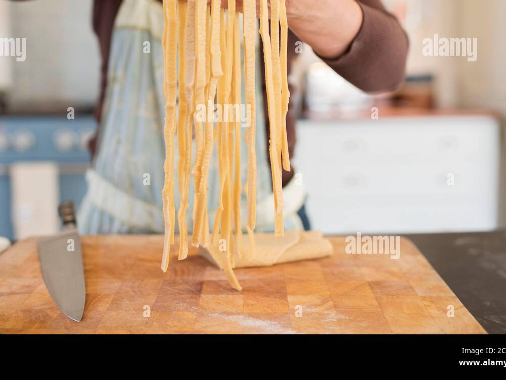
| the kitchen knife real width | 54 mm |
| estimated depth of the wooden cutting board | 1037 mm |
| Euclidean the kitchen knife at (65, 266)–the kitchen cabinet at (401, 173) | 1850 mm |
